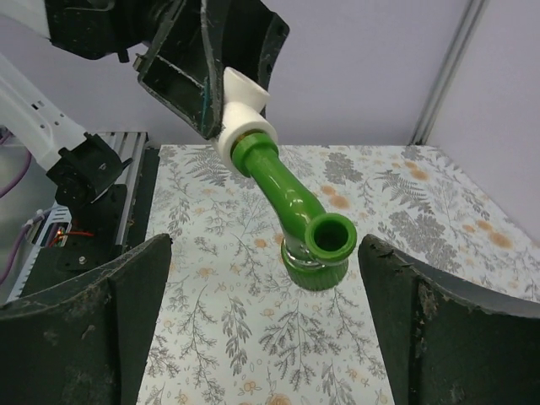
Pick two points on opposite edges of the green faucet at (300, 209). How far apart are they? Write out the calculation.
Actual size: about 9.5 cm
Edge pixels: (262, 133), (338, 283)
Apparent size = sqrt((338 - 262)^2 + (283 - 133)^2) = 168 px
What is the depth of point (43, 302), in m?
0.077
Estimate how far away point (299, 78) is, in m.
0.766
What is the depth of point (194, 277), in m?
0.488
